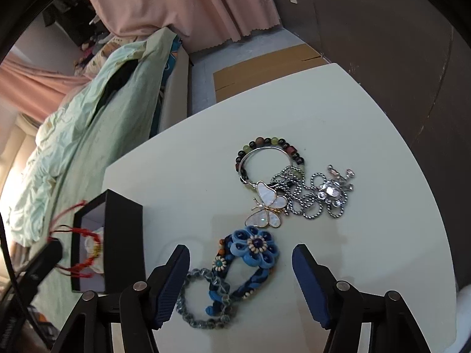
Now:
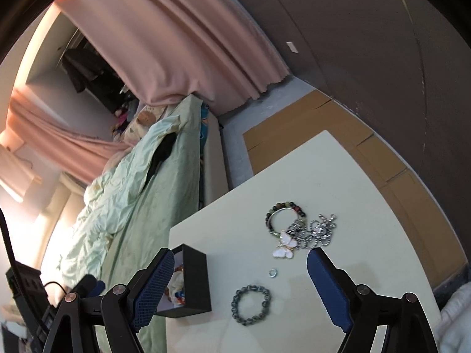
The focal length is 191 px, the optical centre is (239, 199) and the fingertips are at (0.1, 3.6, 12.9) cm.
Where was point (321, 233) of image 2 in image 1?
[332, 195]
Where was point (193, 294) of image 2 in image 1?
[117, 264]
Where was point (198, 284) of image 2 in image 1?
[126, 251]
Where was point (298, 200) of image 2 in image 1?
[292, 138]
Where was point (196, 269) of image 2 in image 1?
[124, 229]
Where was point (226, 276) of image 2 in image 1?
[170, 237]
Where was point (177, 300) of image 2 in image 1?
[94, 273]
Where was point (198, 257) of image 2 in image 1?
[130, 211]
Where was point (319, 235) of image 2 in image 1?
[329, 199]
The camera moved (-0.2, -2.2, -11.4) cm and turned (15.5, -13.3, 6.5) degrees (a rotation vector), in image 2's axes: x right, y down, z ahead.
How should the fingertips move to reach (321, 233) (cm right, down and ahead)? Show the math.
In image 1: (332, 195)
Lens distortion: small
Without the rotation = (332, 195) rotated by (-15.5, 13.3, -6.5) degrees = (401, 236)
Shift in x = 401 - 321 = 80 px
Pixels from centre = 401 - 239 = 162 px
Depth = (focal length × move right - pixels from centre × move ahead) / shift = (191 × (-0.2) - 162 × (-11.4)) / 80 = (-38.2 - (-1846.8)) / 80 = 1808.6 / 80 = 22.6 cm
Right of the camera ≈ 10.4 cm
Down from the camera ≈ 4.4 cm
Offset = (right, down, depth) - fingertips = (10.4, 4.4, 22.6) - (0.1, 3.6, 12.9) = (10.3, 0.8, 9.7) cm
Would the fingertips close on that exact spot? no
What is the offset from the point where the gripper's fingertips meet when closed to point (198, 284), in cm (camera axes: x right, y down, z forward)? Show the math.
In image 1: (126, 251)
Lens distortion: noticeable, but triangulation still works here
Without the rotation = (126, 251) rotated by (-15.5, 13.3, -6.5) degrees = (179, 314)
Shift in y = 314 - 284 = 30 px
Pixels from centre = 314 - 199 = 115 px
Depth = (focal length × move down - pixels from centre × move ahead) / shift = (191 × (-2.2) - 115 × (-11.4)) / 30 = (-420.2 - (-1311)) / 30 = 890.8 / 30 = 29.7 cm
Right of the camera ≈ -6.9 cm
Down from the camera ≈ 14.6 cm
Offset = (right, down, depth) - fingertips = (-6.9, 14.6, 29.7) - (0.1, 3.6, 12.9) = (-7.0, 11.0, 16.8) cm
Would the fingertips close on that exact spot? no
